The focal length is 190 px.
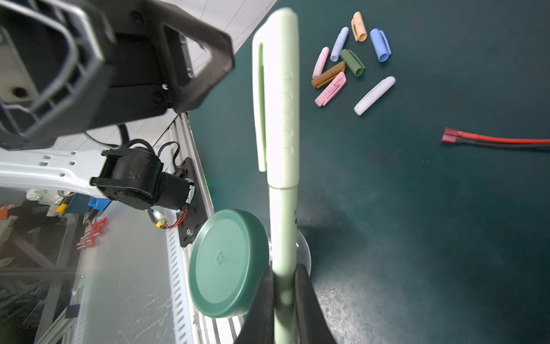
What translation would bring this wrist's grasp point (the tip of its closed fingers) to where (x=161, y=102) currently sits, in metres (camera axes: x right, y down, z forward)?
(-0.090, -0.094, 0.048)

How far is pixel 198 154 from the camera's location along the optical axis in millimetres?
469

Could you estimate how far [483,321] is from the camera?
5.81 inches

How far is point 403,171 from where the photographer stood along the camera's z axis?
21.4 cm

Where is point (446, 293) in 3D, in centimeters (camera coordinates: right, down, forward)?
(13.6, 10.2, 16.4)

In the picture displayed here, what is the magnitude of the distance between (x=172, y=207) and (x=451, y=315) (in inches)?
16.60

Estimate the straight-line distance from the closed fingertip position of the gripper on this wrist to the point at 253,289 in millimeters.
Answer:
70

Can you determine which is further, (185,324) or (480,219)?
(185,324)

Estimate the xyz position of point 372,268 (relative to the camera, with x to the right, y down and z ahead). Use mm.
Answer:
(89, 99, 198)

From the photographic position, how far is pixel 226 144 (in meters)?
0.417

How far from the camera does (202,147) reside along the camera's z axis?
46.9cm

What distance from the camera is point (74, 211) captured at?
0.728 metres

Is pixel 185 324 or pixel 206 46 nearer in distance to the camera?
pixel 206 46

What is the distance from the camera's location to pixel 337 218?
0.234 meters

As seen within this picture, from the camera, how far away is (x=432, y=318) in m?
0.163

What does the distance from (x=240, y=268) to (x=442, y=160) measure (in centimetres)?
21.7

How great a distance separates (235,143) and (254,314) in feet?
1.188

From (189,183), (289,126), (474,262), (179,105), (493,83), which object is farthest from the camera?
(189,183)

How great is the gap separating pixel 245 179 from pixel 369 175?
0.681 ft

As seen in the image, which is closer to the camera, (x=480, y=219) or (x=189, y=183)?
(x=480, y=219)

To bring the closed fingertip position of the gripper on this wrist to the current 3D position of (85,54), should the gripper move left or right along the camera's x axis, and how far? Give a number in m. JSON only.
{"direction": "left", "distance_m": 0.062}

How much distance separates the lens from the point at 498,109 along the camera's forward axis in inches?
7.38

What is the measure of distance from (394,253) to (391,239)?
12mm

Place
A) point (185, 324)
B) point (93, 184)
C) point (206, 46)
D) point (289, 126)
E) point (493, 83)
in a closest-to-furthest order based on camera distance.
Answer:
point (289, 126) < point (206, 46) < point (493, 83) < point (93, 184) < point (185, 324)

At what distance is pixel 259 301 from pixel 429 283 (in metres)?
0.178

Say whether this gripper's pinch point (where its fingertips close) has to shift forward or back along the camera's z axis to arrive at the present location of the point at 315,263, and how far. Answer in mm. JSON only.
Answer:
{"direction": "forward", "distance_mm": 136}

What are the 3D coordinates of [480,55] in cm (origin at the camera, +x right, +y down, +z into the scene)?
(21.6, -11.5, 21.3)
